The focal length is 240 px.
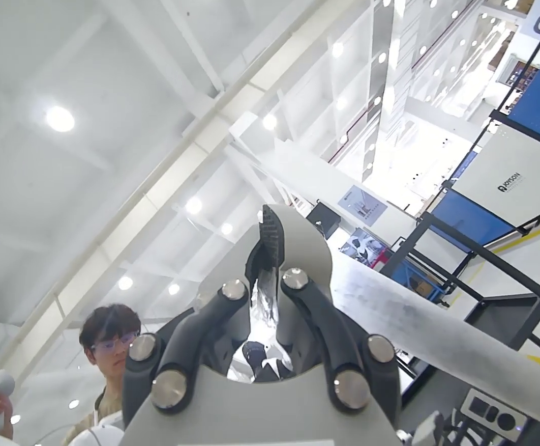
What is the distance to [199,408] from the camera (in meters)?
0.059

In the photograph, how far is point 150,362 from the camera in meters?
0.069

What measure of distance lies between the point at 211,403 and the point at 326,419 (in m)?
0.027

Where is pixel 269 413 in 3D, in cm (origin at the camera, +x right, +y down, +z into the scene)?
(0.0, 4.4, 5.8)

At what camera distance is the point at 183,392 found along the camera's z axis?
0.196ft

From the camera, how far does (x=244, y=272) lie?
0.099 meters

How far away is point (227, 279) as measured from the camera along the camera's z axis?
9.7 cm

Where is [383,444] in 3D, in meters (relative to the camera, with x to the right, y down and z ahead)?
(0.025, 0.049, 0.054)

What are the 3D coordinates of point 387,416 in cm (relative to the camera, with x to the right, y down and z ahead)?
(2.9, 4.8, 6.1)

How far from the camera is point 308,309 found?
8.1 cm

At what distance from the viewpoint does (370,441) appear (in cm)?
5.4

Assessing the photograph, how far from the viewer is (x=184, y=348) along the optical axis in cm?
7.0

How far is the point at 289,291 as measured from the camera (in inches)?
3.42
